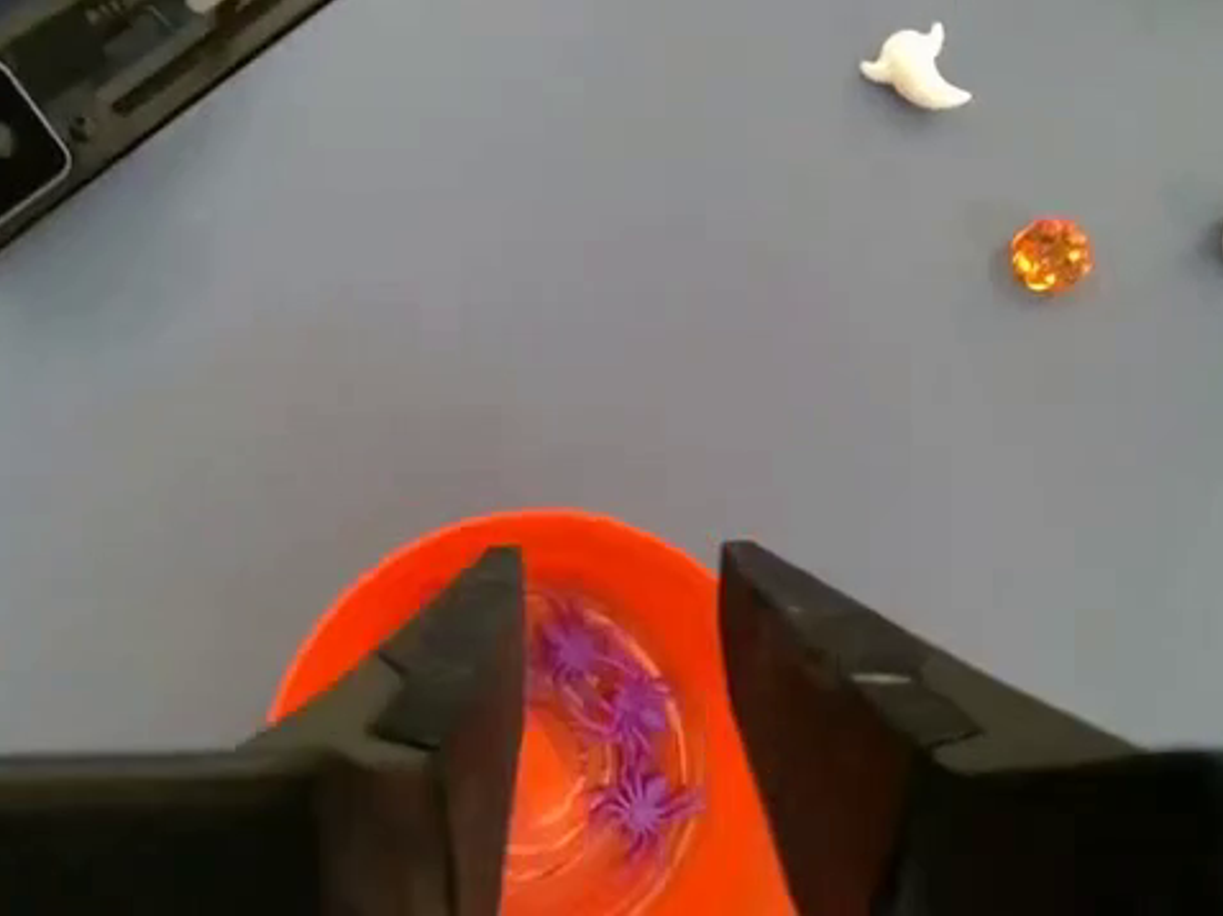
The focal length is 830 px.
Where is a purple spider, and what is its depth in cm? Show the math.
Pixel: (635, 802)
Edges: (617, 780), (666, 828)
Size in the image = √((666 - 617)² + (828 - 780)²) = 69 px
Real size ≈ 1.7 cm
Depth = focal length × real size / size in the image = 830 × 1.7 / 69 = 20.4 cm
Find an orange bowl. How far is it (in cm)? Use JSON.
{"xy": [597, 559], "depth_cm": 19.9}
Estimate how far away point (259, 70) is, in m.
0.255
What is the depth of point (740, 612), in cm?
9.4
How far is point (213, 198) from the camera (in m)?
0.243
